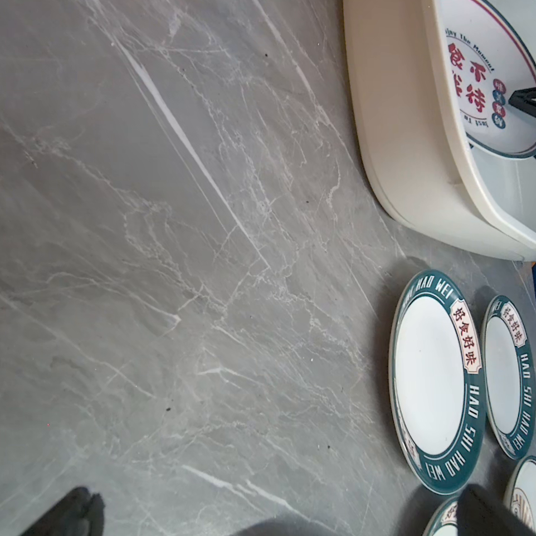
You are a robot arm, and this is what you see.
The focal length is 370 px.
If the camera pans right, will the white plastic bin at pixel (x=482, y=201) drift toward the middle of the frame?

yes

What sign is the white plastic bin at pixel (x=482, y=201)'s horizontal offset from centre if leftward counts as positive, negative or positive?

negative

